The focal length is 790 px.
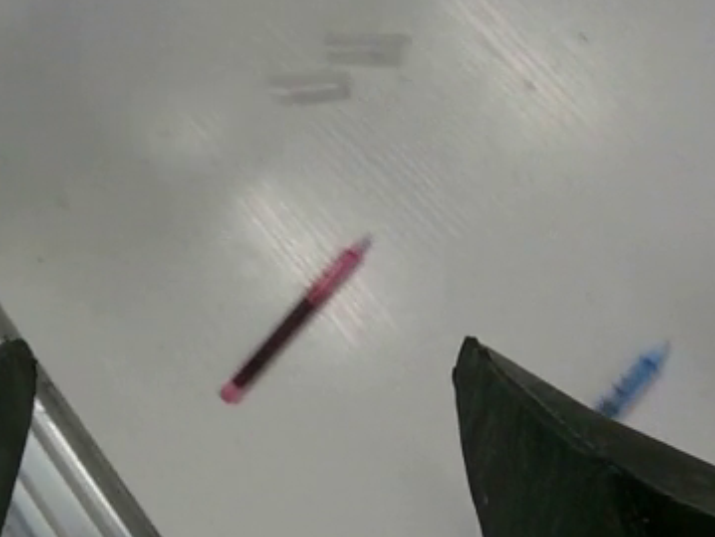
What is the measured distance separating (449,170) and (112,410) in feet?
0.80

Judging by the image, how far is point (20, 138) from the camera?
1.584 ft

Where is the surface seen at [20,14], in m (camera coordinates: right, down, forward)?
(-0.218, -0.165, 0.483)

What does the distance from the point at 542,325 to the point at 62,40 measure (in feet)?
1.09

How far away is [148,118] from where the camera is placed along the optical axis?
0.45m

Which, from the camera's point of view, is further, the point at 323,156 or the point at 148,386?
the point at 148,386

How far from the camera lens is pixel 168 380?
44.8cm

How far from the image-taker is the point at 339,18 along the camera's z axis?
415 mm

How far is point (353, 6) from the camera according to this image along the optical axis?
0.41 metres

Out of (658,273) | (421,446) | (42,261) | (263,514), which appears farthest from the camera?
(42,261)

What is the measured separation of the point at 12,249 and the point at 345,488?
0.26 metres

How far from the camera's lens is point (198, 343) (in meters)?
0.44

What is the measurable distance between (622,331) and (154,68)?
0.29m

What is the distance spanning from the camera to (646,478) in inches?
3.44

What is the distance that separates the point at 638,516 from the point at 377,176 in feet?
1.11

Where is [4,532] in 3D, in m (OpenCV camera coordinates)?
(-0.228, 0.171, 0.483)

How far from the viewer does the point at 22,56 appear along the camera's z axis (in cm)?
48.3

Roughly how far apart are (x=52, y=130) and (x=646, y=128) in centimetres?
33.9

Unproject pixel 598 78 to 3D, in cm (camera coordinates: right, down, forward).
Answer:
(11.0, -8.8, 37.6)

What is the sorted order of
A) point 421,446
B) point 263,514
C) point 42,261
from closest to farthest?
point 421,446
point 263,514
point 42,261

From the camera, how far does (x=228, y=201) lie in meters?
0.43

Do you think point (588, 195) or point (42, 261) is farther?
point (42, 261)
